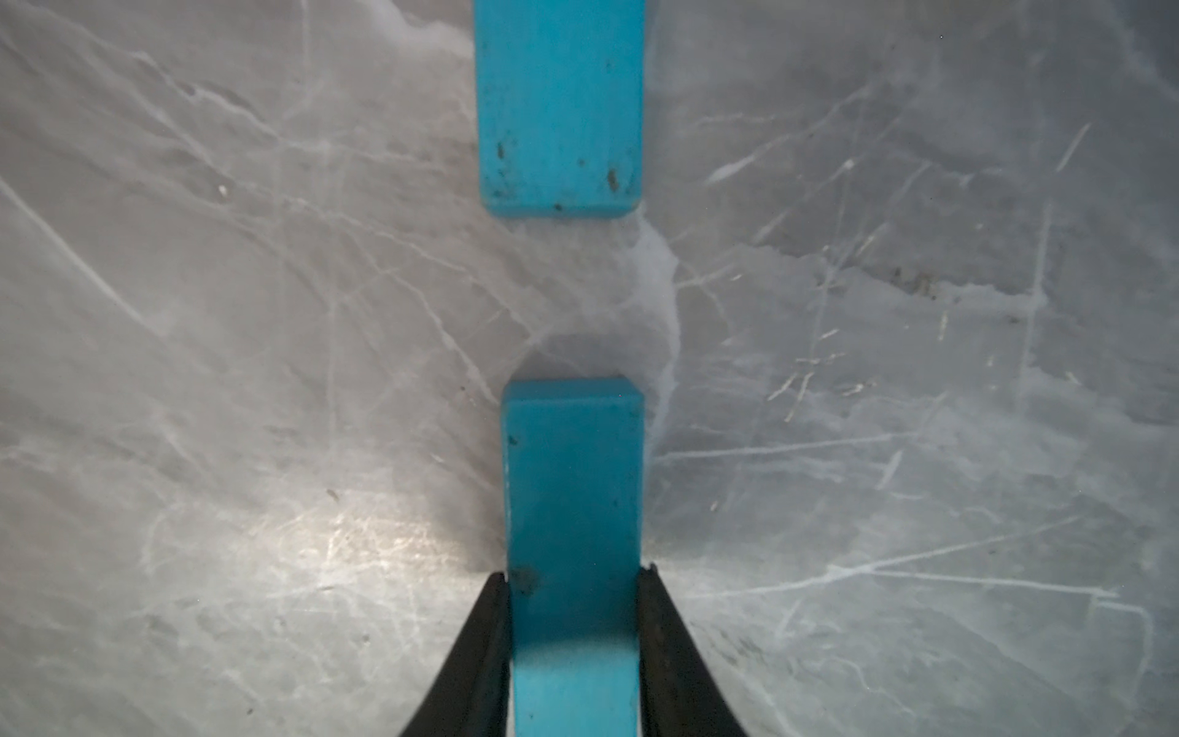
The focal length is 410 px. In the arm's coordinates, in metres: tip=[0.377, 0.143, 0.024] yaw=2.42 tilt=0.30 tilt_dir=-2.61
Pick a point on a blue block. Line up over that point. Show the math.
Blue block: at (559, 52)
Where the gripper would land: (579, 596)
Error right in the picture ≈ -0.005 m
Error up in the picture ≈ 0.102 m
Picture right, in the arm's axes = (cos(yaw), sin(yaw)) = (cos(2.42), sin(2.42)) = (-0.751, 0.661)
Picture up, in the arm's axes = (-sin(yaw), cos(yaw)) = (-0.661, -0.751)
Move = error right × picture right + error up × picture up = -0.005 × (-0.751, 0.661) + 0.102 × (-0.661, -0.751) = (-0.064, -0.080) m
New position = tip + move = (0.377, 0.143) + (-0.064, -0.080) = (0.313, 0.063) m
Length of the move = √((-0.064)² + (-0.080)²) = 0.102 m
Lined up before moving (within 0.02 m)? 0.102 ≥ 0.02, so no
